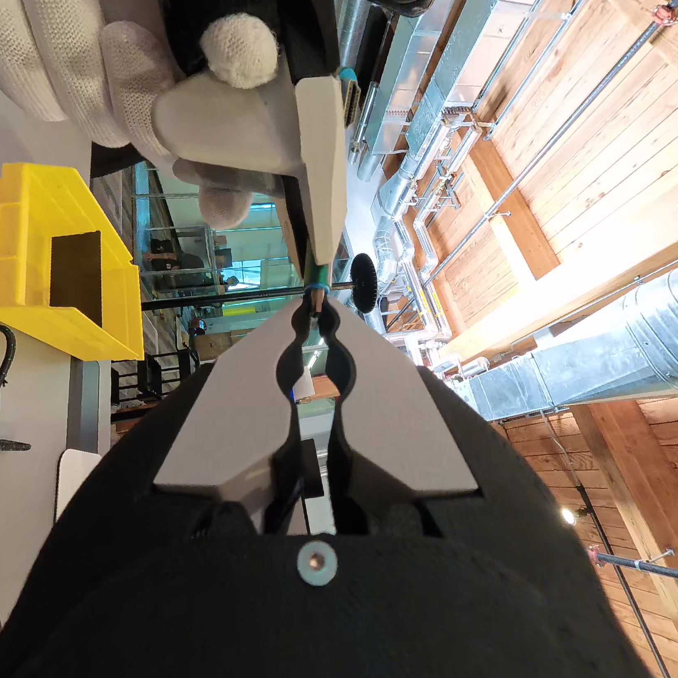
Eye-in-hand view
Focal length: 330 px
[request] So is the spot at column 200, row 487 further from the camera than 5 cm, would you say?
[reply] yes
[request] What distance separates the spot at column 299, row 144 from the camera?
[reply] about 10.5 cm
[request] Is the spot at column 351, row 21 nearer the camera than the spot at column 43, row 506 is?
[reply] no
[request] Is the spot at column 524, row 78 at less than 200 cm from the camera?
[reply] no
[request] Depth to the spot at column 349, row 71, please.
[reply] about 12.1 cm
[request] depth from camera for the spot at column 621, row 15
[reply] about 207.2 cm
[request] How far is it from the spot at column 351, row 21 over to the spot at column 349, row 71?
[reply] about 498.8 cm
